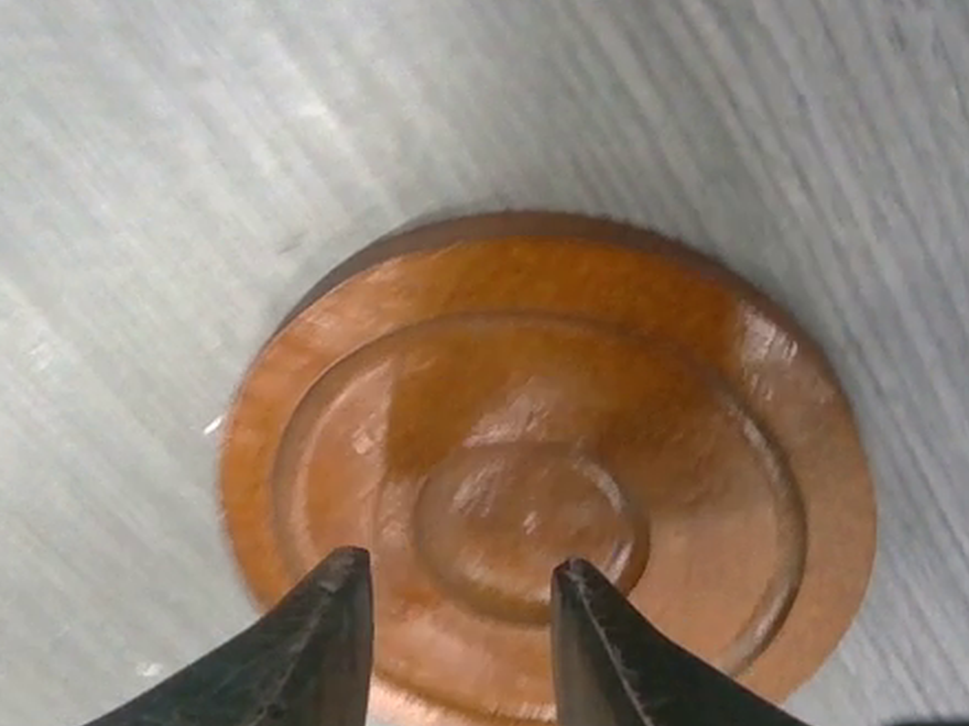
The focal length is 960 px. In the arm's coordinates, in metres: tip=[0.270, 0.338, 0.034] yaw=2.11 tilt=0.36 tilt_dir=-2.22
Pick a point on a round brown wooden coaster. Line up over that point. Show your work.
Round brown wooden coaster: pixel (538, 397)
Going straight down, the gripper lands at: (472, 515)
Offset right in the picture ≈ 0.010 m
Offset up in the picture ≈ 0.025 m
Picture right, in the arm's axes = (cos(yaw), sin(yaw)) = (cos(2.11), sin(2.11)) = (-0.513, 0.858)
Picture up, in the arm's axes = (-sin(yaw), cos(yaw)) = (-0.858, -0.513)
Move = offset right * picture right + offset up * picture up = 0.010 * (-0.513, 0.858) + 0.025 * (-0.858, -0.513) = (-0.027, -0.004) m
Goal = tip + move = (0.270, 0.338) + (-0.027, -0.004) = (0.243, 0.334) m
Distance to move = sqrt((-0.027)^2 + (-0.004)^2) = 0.027 m
Already lined up (within 0.02 m)? 0.027 >= 0.02, so no
